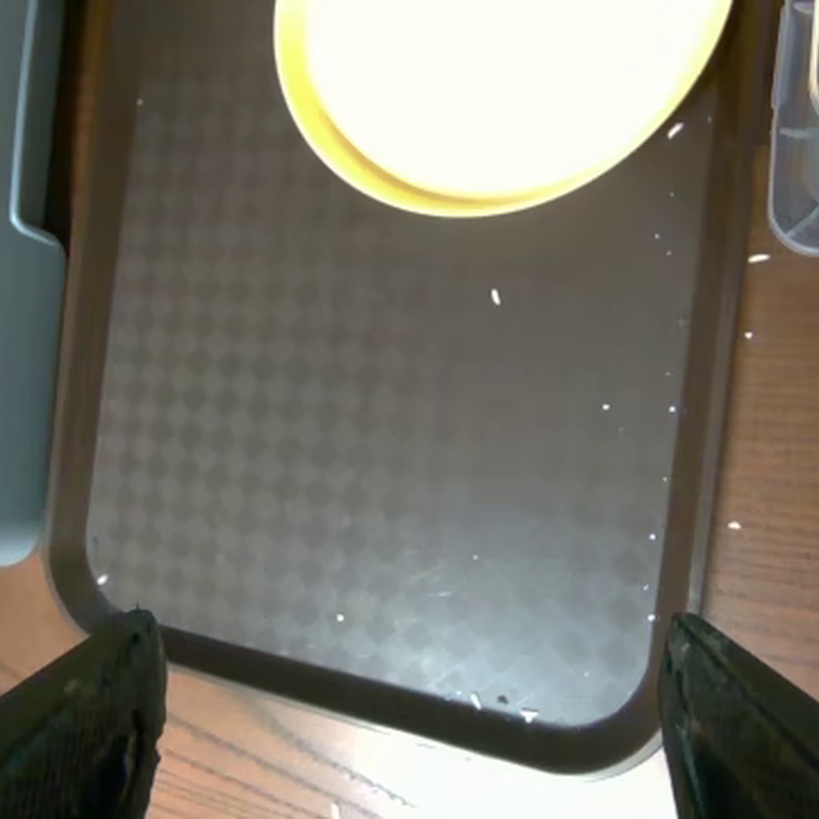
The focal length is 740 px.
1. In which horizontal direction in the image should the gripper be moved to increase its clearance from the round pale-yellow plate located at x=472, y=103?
Left.
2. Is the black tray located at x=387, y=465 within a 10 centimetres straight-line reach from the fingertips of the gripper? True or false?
False.
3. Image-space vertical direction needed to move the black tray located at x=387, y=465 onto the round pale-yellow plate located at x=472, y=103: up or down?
Up.
